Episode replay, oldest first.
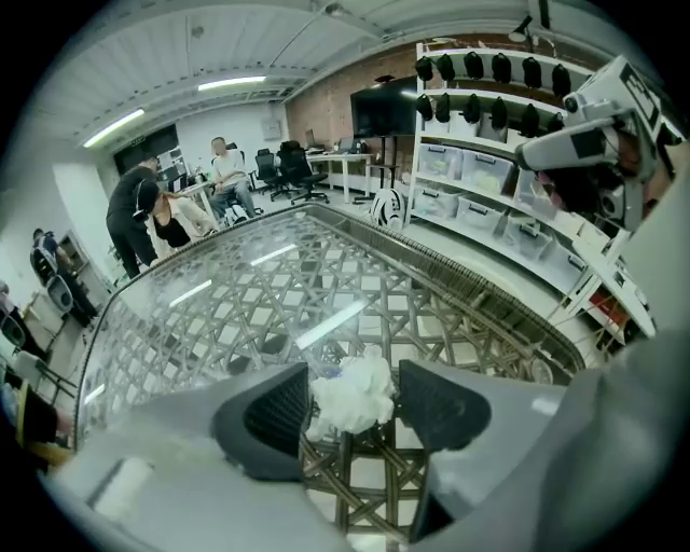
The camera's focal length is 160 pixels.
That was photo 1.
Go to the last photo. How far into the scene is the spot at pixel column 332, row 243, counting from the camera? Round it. 0.3 m
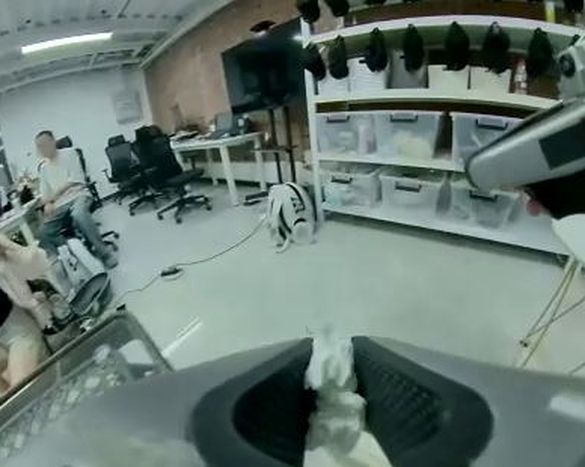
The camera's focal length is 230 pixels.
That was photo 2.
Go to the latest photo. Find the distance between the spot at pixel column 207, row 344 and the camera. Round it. 1.1 m
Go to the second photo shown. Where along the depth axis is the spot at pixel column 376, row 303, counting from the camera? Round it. 1.1 m
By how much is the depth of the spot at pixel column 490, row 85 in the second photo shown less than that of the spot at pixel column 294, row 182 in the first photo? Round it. 1.4 m
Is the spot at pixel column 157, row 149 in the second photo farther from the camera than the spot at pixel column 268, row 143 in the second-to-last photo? nope
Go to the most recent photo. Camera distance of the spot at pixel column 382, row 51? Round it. 1.0 m
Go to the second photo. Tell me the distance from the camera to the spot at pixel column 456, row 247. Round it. 1.3 m
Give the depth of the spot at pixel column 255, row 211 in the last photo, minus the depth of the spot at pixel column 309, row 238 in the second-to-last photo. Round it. 2.1 m
